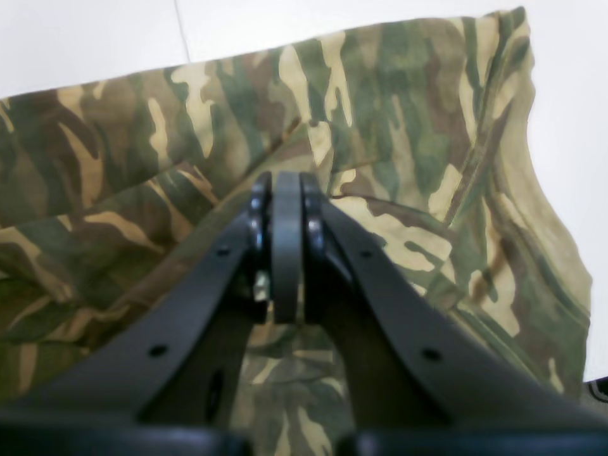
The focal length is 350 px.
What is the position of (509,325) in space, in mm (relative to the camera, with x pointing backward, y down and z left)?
(-210, 58, -122)

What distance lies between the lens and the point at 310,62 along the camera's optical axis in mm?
204

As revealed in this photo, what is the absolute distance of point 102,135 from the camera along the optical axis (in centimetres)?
19.3

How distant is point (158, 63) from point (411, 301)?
0.214 m

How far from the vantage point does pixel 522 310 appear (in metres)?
0.212

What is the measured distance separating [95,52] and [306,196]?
0.634 feet

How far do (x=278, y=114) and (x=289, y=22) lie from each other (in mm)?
66

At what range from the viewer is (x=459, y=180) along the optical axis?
21.4cm

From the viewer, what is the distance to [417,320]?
2.51 inches

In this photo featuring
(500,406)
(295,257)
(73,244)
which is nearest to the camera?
(500,406)

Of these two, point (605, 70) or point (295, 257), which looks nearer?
point (295, 257)

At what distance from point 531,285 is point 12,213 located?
30.7cm

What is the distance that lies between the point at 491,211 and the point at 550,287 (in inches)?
2.26

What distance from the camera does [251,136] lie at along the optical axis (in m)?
0.200

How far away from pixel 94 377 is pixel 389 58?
218 mm

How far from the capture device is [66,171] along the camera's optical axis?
0.194 m

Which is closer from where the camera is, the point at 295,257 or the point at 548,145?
the point at 295,257

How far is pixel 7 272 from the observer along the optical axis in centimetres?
18.1

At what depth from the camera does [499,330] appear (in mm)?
209

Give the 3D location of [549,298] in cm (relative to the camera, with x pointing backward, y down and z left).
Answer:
(-21.4, 4.3, -14.9)

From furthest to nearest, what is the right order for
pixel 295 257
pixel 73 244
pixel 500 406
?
pixel 73 244
pixel 295 257
pixel 500 406

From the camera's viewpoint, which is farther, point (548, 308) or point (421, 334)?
point (548, 308)

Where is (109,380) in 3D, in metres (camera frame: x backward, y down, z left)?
(-0.050, 0.022, 0.029)
